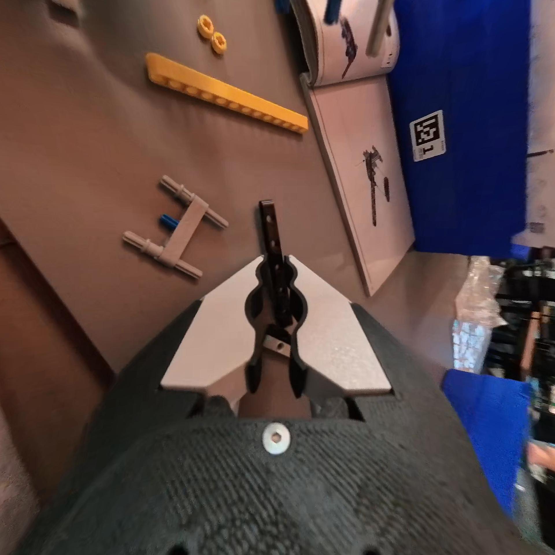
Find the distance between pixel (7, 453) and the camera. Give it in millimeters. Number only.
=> 89
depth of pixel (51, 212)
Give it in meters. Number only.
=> 0.091
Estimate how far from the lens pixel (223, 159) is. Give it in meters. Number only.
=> 0.134
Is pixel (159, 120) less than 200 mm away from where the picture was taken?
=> Yes
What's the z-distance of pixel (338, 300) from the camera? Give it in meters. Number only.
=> 0.096
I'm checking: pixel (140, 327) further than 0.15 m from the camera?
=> No
